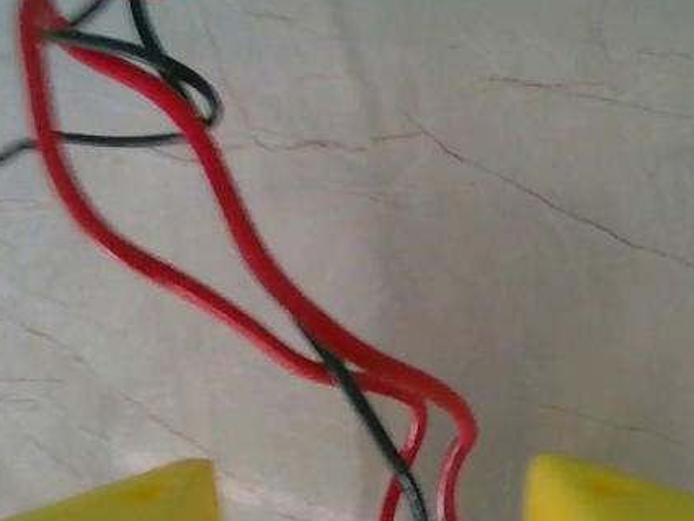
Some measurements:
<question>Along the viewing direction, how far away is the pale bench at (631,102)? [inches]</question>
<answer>4.5</answer>
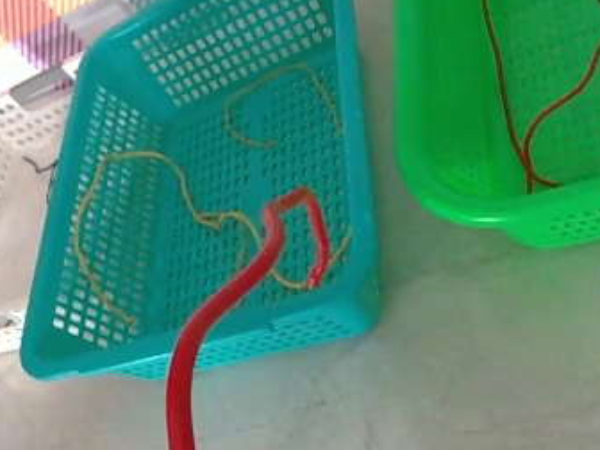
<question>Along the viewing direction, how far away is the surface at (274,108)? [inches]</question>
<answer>24.9</answer>
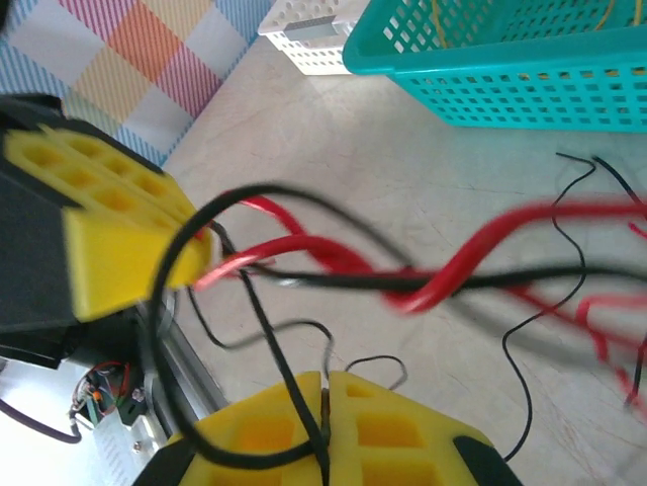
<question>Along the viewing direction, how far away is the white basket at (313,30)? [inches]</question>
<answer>15.3</answer>
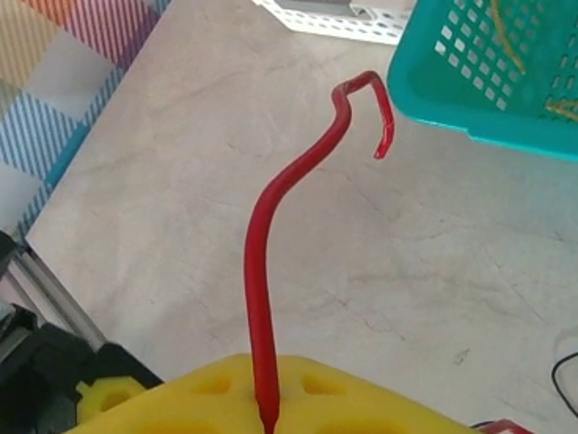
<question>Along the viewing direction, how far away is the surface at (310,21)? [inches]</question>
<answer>20.3</answer>
